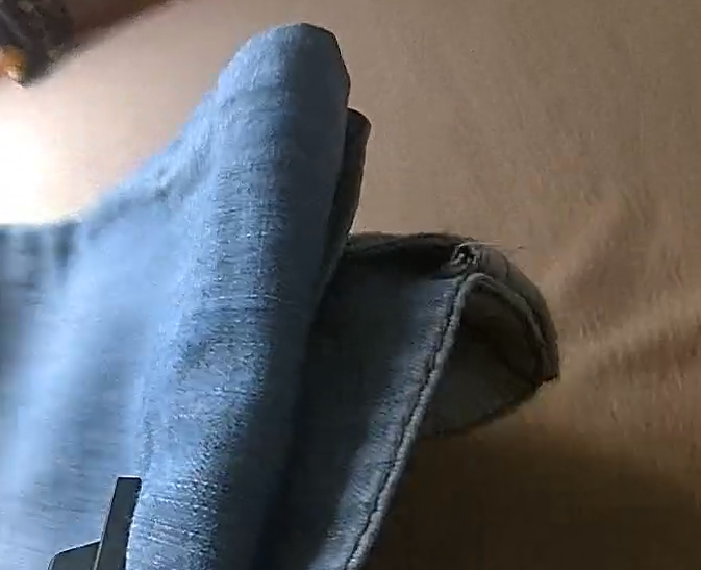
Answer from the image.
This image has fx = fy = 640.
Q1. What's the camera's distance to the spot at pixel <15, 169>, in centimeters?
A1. 38.4 centimeters

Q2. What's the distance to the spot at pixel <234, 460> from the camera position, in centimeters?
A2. 8.2 centimeters

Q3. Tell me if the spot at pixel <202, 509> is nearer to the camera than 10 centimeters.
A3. yes

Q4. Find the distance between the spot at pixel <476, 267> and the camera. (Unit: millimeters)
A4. 101 millimeters

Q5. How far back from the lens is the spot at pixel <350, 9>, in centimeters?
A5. 37.6 centimeters

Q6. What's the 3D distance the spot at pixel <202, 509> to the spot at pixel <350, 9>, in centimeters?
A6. 35.7 centimeters

